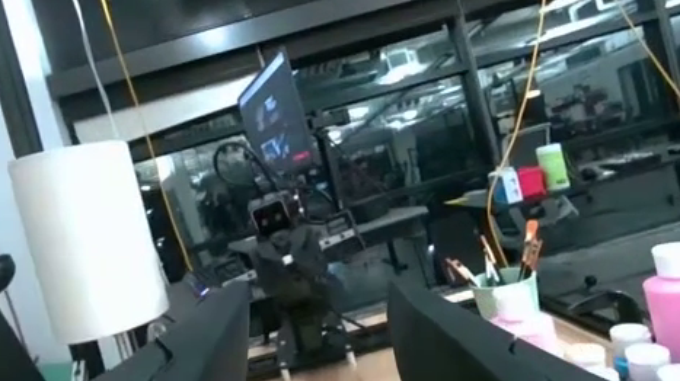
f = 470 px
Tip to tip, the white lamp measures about 247 mm.
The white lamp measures 152 mm across.
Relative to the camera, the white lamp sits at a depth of 597 mm.
